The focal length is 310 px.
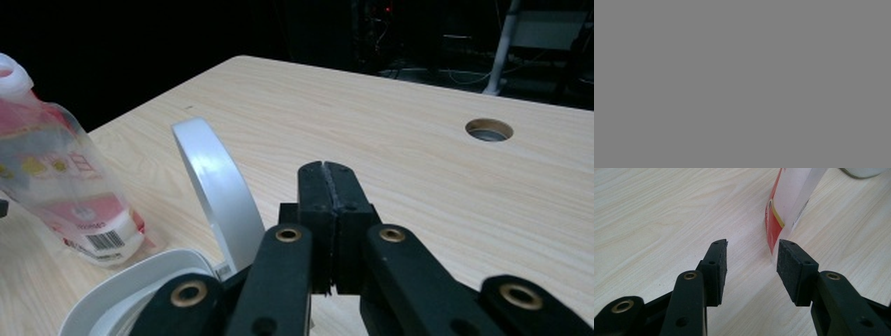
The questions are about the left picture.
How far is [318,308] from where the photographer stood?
0.231 metres

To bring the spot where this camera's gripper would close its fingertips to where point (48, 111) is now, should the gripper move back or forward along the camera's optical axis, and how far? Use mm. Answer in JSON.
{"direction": "forward", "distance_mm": 81}

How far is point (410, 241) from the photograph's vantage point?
0.225 feet

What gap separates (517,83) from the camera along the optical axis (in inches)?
58.60

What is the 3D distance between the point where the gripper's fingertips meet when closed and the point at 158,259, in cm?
10.6

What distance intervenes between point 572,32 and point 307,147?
1398mm

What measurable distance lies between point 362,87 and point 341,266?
0.447m

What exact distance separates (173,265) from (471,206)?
0.257 m

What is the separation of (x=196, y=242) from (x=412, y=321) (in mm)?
279

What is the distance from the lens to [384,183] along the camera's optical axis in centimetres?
31.9

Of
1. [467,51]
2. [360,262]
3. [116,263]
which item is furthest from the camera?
[467,51]

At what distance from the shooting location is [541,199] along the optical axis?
27.3 centimetres

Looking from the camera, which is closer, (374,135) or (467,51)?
(374,135)

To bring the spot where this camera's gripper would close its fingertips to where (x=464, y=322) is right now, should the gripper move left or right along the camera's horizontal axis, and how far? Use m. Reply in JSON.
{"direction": "right", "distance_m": 0.017}

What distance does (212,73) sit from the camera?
642mm

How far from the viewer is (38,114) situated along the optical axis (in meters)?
0.195

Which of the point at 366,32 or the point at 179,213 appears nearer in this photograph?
the point at 179,213

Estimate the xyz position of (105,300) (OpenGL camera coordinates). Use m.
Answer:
(-0.099, -0.069, -0.156)

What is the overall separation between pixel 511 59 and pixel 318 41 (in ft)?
3.336

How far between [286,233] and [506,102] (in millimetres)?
437

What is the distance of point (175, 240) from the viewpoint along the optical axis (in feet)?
1.002

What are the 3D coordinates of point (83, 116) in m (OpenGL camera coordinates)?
(-0.758, 0.181, -1.074)

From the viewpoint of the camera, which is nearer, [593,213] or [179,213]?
[593,213]

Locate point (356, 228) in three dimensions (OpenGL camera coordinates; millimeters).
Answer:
(15, -16, -79)

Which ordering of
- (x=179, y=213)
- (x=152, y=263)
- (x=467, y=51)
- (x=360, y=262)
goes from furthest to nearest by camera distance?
(x=467, y=51) → (x=179, y=213) → (x=152, y=263) → (x=360, y=262)

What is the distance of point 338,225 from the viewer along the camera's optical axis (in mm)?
81

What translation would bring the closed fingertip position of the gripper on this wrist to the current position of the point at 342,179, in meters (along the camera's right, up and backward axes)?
(0.006, 0.003, 0.016)
